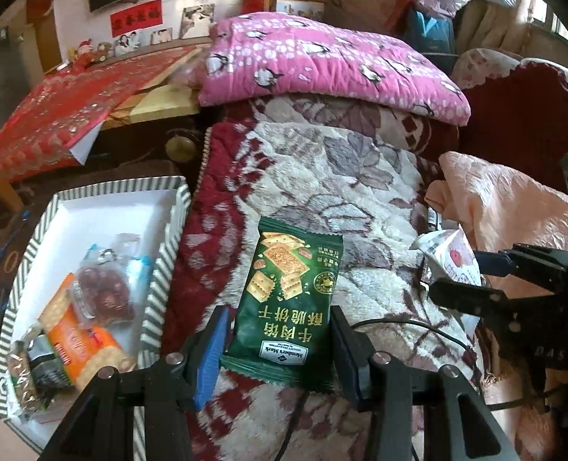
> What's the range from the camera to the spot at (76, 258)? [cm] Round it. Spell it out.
Twenty-one centimetres
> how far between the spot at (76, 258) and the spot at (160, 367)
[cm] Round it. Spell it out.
Twenty-six centimetres
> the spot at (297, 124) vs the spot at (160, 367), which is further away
The spot at (297, 124)
